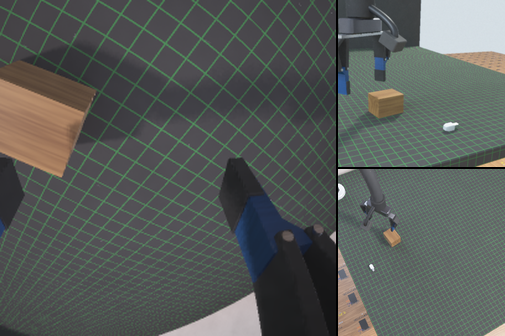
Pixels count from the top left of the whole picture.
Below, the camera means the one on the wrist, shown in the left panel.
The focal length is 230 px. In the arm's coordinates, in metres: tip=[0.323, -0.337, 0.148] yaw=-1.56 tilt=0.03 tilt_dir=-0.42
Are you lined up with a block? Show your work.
Block: pixel (34, 116)
Going straight down, the gripper lands at: (123, 120)
Offset right in the picture: about -0.050 m
Offset up in the picture: about 0.025 m
Picture right, in the arm's axes = (cos(yaw), sin(yaw)) = (cos(-1.56), sin(-1.56)) = (0.011, -1.000)
Picture up, in the arm's axes = (-sin(yaw), cos(yaw)) = (1.000, 0.011)
Move = offset right * picture right + offset up * picture up = -0.050 * (0.011, -1.000) + 0.025 * (1.000, 0.011) = (0.024, 0.050) m
Goal = tip + move = (0.323, -0.337) + (0.024, 0.050) = (0.347, -0.287) m
Distance to move = sqrt(0.024^2 + 0.050^2) = 0.055 m
Lined up (within 0.02 m)? 0.055 >= 0.02, so no
